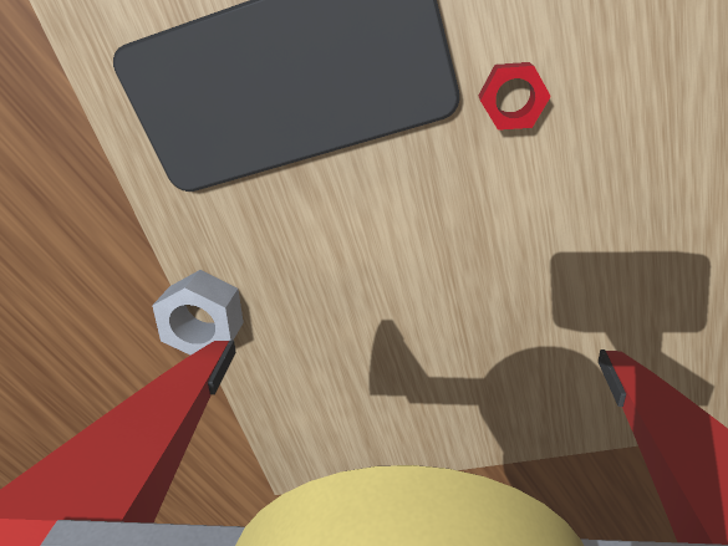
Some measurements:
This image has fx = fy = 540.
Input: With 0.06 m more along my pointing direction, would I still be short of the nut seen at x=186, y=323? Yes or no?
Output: yes
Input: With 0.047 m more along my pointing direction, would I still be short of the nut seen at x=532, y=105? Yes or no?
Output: yes
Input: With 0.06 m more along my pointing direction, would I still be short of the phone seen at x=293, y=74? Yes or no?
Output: yes
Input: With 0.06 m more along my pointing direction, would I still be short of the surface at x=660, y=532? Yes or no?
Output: yes
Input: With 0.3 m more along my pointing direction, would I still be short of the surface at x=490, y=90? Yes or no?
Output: no
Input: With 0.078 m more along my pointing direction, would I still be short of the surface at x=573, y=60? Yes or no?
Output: yes
